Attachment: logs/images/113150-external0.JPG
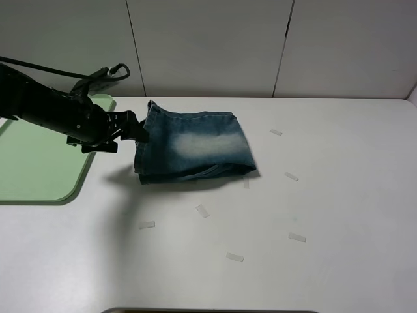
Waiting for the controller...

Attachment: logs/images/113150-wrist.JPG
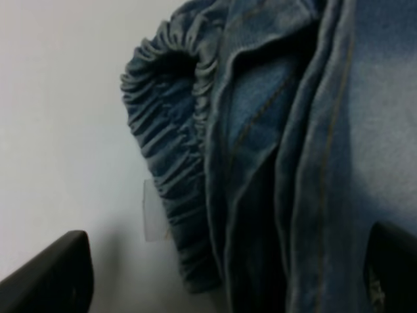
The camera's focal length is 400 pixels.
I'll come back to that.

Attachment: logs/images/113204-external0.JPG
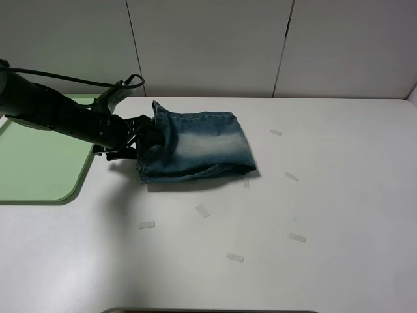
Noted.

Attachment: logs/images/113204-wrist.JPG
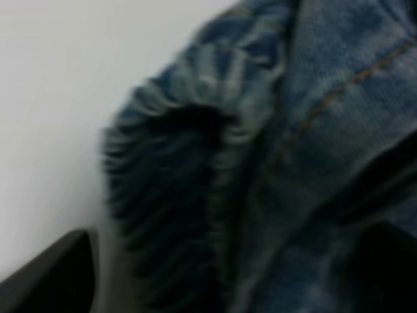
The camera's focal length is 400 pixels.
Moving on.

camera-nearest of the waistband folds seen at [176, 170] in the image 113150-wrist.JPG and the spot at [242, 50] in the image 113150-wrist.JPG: the spot at [242, 50] in the image 113150-wrist.JPG
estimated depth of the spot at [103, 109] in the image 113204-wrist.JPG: 4.7 in
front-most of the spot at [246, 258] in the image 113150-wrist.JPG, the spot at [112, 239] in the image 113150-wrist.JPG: the spot at [246, 258] in the image 113150-wrist.JPG
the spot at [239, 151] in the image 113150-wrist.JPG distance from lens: 5.5 in
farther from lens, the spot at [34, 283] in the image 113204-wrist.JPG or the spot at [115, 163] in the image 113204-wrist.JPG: the spot at [115, 163] in the image 113204-wrist.JPG
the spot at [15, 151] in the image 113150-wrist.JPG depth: 6.1 in
